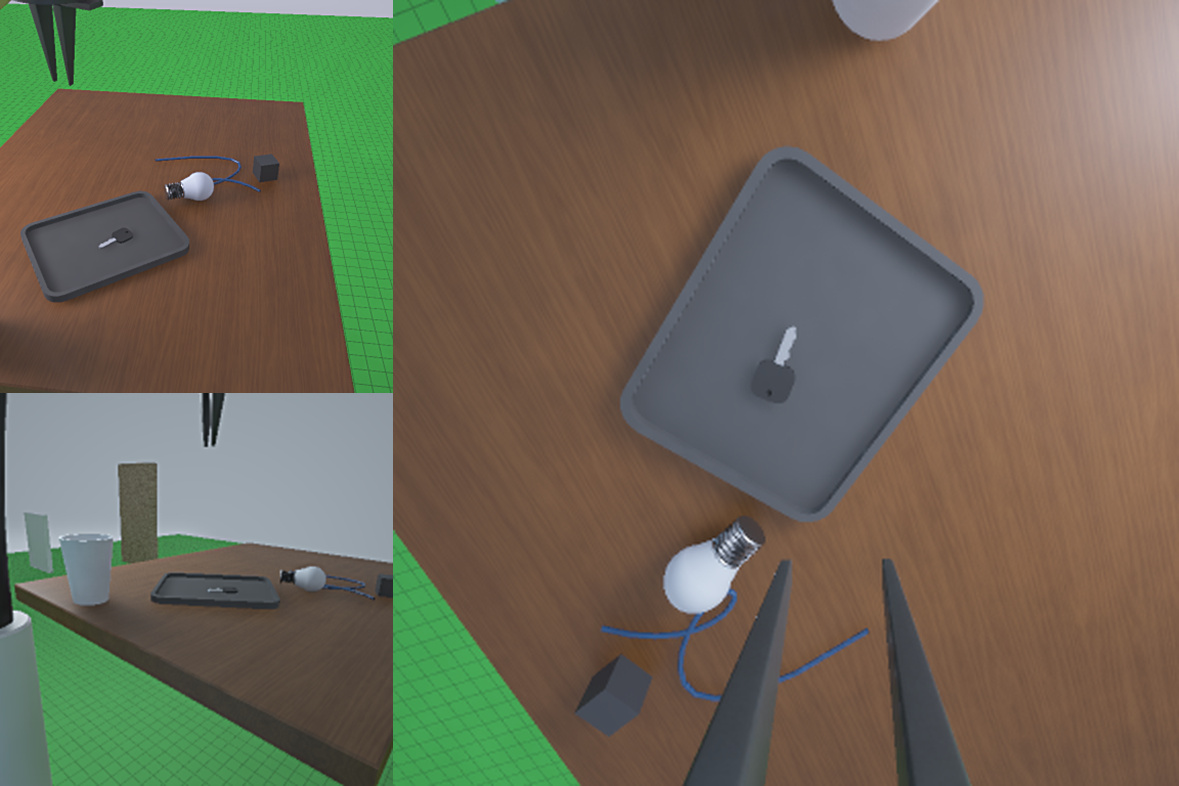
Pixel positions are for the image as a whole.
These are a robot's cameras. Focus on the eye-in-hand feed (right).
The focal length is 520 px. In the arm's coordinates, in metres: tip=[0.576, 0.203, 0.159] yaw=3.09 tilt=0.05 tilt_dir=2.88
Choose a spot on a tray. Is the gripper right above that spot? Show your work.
Tray: pixel (841, 350)
Spot straight below the gripper: (827, 337)
Gap right in the image ~ 0.009 m
Gap up in the image ~ -0.009 m
Image right, in the arm's axes = (cos(yaw), sin(yaw)) = (cos(3.09), sin(3.09)) = (-0.999, 0.052)
Image up, in the arm's axes = (-sin(yaw), cos(yaw)) = (-0.052, -0.999)
Move = gap right * image right + gap up * image up = 0.009 * (-0.999, 0.052) + (-0.009) * (-0.052, -0.999) = (-0.009, 0.009) m
Goal = tip + move = (0.576, 0.203) + (-0.009, 0.009) = (0.567, 0.212) m
Distance to move = sqrt((-0.009)**2 + 0.009**2) = 0.013 m
Lined up (within 0.02 m)? 0.013 < 0.02, so yes
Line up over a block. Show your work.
Block: pixel (615, 695)
Spot straight below the gripper: (827, 337)
Gap right in the image ~ -0.159 m
Gap up in the image ~ -0.255 m
Image right, in the arm's axes = (cos(yaw), sin(yaw)) = (cos(3.09), sin(3.09)) = (-0.999, 0.052)
Image up, in the arm's axes = (-sin(yaw), cos(yaw)) = (-0.052, -0.999)
Move = gap right * image right + gap up * image up = -0.159 * (-0.999, 0.052) + (-0.255) * (-0.052, -0.999) = (0.172, 0.246) m
Goal = tip + move = (0.576, 0.203) + (0.172, 0.246) = (0.748, 0.449) m
Distance to move = sqrt(0.172**2 + 0.246**2) = 0.300 m
Lined up to begin with (within 0.02 m)? 0.300 >= 0.02, so no
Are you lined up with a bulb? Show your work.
Bulb: pixel (711, 565)
Spot straight below the gripper: (827, 337)
Gap right in the image ~ -0.079 m
Gap up in the image ~ -0.143 m
Image right, in the arm's axes = (cos(yaw), sin(yaw)) = (cos(3.09), sin(3.09)) = (-0.999, 0.052)
Image up, in the arm's axes = (-sin(yaw), cos(yaw)) = (-0.052, -0.999)
Move = gap right * image right + gap up * image up = -0.079 * (-0.999, 0.052) + (-0.143) * (-0.052, -0.999) = (0.086, 0.139) m
Goal = tip + move = (0.576, 0.203) + (0.086, 0.139) = (0.662, 0.342) m
Distance to move = sqrt(0.086**2 + 0.139**2) = 0.163 m
Lined up (within 0.02 m)? 0.163 >= 0.02, so no
